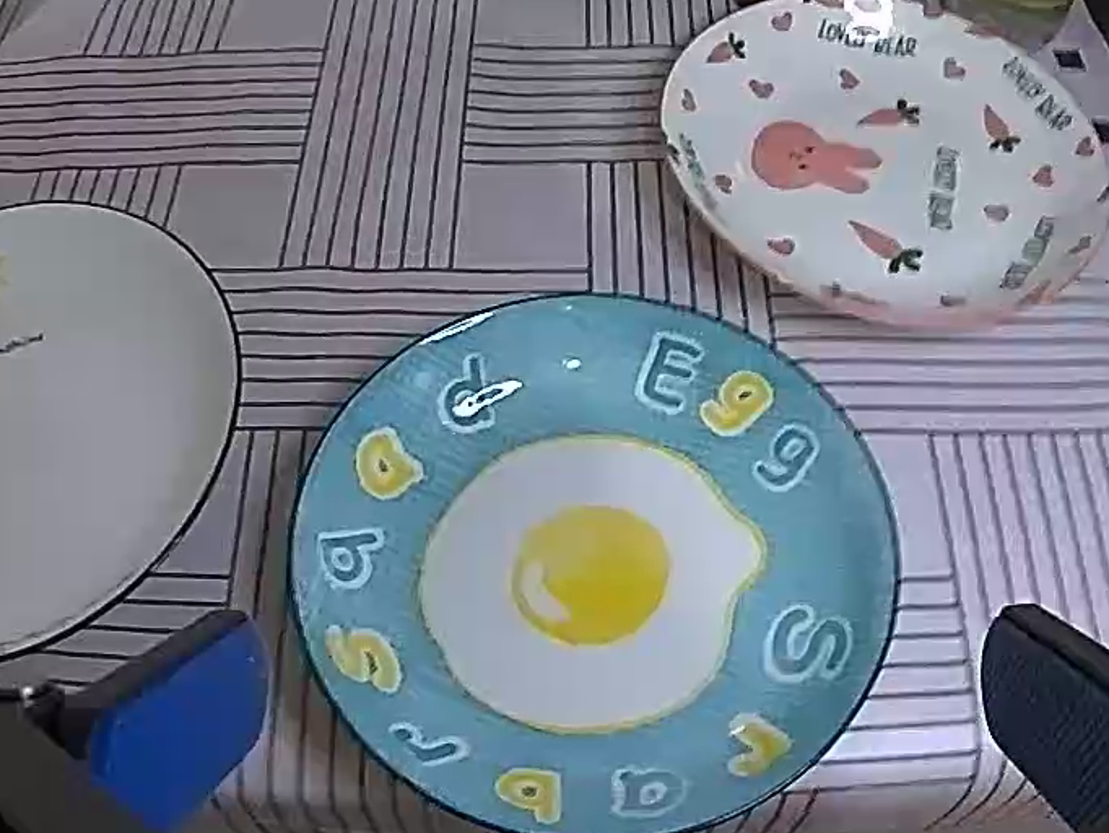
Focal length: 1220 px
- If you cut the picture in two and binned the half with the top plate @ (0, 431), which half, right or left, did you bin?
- Left
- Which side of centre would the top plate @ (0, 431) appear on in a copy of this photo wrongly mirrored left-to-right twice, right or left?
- Left
